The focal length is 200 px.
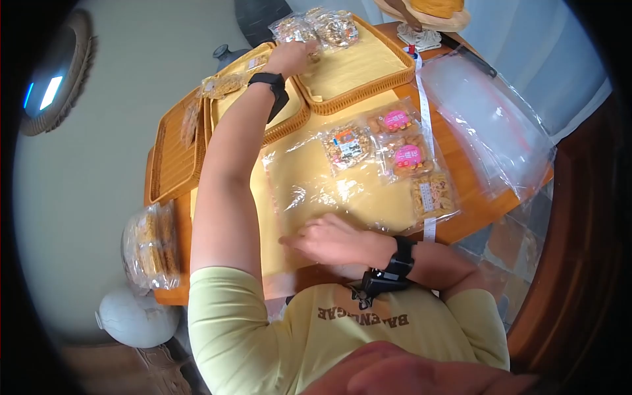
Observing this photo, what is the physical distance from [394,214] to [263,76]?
30.0 centimetres

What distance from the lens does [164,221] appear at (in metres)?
0.397

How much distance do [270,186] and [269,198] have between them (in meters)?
0.023

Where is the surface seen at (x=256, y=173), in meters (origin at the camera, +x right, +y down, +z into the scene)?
(-0.129, -0.038, 0.390)

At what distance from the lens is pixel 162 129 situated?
1.790 ft

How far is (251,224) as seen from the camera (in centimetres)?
21.2

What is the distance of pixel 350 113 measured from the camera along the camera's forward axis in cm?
36.7

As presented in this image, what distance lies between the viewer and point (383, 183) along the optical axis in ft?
1.062

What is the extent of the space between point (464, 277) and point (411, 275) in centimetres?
8.6

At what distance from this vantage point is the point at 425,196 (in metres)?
0.287

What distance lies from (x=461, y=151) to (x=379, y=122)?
16.2 centimetres

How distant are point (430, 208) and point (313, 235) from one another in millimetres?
182

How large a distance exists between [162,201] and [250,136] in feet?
1.329

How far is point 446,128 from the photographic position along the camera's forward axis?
0.315 metres

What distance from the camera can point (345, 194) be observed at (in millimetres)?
340

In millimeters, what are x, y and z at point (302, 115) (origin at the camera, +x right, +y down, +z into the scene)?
(-36, -149, 369)

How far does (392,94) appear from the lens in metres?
0.361

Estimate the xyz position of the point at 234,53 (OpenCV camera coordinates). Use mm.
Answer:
(-576, -930, 1020)
